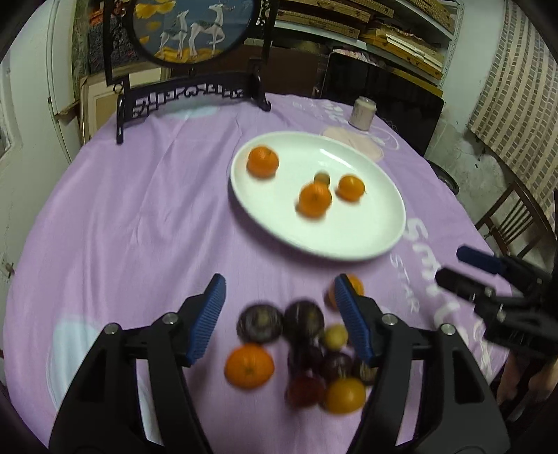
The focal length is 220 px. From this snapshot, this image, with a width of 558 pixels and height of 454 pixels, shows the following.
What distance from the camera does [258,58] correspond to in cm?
43.7

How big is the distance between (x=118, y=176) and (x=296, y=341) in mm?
339

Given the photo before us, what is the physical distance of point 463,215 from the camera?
0.354 meters

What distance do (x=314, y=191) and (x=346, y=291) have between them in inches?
6.40

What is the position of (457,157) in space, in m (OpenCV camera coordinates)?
(1.326, -0.478, 1.135)

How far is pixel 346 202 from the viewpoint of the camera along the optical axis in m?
0.302

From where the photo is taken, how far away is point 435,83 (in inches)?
41.69

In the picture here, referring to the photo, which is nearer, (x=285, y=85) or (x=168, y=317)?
(x=168, y=317)

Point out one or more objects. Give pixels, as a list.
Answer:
- little tan fruit (322,178)

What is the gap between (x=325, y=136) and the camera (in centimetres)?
45.6

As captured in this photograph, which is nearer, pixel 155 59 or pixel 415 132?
pixel 155 59

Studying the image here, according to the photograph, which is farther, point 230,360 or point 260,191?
point 260,191

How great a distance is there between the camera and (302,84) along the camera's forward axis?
104.3 cm

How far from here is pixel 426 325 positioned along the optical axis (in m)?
0.195

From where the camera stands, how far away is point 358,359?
0.154m

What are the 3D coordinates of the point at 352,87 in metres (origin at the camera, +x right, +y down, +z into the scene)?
(0.423, -0.777, 1.019)

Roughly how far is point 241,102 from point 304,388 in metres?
0.626

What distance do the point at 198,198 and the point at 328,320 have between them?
20.8 centimetres
